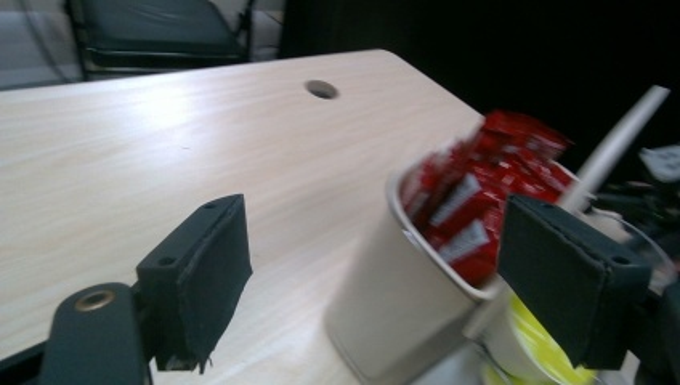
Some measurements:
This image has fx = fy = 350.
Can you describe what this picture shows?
Two dark gripper fingers reach over a light wood-look table towards a pale container filled with shiny red packets, with a dark chair in the background.
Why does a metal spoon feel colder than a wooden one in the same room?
Metal conducts heat away from your hand faster than wood does.
How far off is the tub @ <377, 321> from whoever took this picture (cm)?
around 20.0 centimetres
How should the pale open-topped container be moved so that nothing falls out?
Keep it upright and steady
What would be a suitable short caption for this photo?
Gripper beside a bin on a table
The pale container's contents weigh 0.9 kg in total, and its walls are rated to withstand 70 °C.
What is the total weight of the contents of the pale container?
0.9 kg
